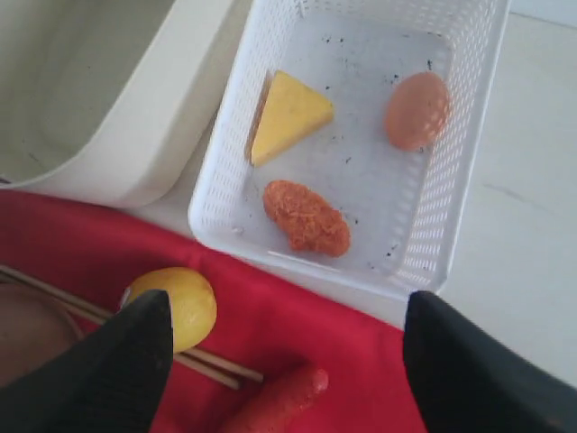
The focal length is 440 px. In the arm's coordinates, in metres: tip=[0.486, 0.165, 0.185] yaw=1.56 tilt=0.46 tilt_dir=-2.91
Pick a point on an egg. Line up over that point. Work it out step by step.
Egg: pixel (417, 108)
Spot straight below the gripper: (311, 282)
Gap right in the image: about 0.068 m
Gap up in the image: about 0.113 m
Image right, in the arm's axes = (cos(yaw), sin(yaw)) = (cos(1.56), sin(1.56)) = (0.011, 1.000)
Image up, in the arm's axes = (-sin(yaw), cos(yaw)) = (-1.000, 0.011)
Move = gap right * image right + gap up * image up = 0.068 * (0.011, 1.000) + 0.113 * (-1.000, 0.011) = (-0.112, 0.069) m
Goal = tip + move = (0.486, 0.165) + (-0.112, 0.069) = (0.374, 0.234) m
Length of the move = sqrt((-0.112)^2 + 0.069^2) = 0.132 m
Lined up already (within 0.02 m)? 0.132 >= 0.02, so no
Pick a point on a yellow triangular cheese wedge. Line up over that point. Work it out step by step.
Yellow triangular cheese wedge: pixel (295, 110)
Spot straight below the gripper: (311, 282)
Gap right in the image: about -0.015 m
Gap up in the image: about 0.113 m
Image right, in the arm's axes = (cos(yaw), sin(yaw)) = (cos(1.56), sin(1.56)) = (0.011, 1.000)
Image up, in the arm's axes = (-sin(yaw), cos(yaw)) = (-1.000, 0.011)
Move = gap right * image right + gap up * image up = -0.015 * (0.011, 1.000) + 0.113 * (-1.000, 0.011) = (-0.113, -0.014) m
Goal = tip + move = (0.486, 0.165) + (-0.113, -0.014) = (0.373, 0.151) m
Length of the move = sqrt((-0.113)^2 + (-0.014)^2) = 0.114 m
Lined up already (within 0.02 m)? 0.114 >= 0.02, so no
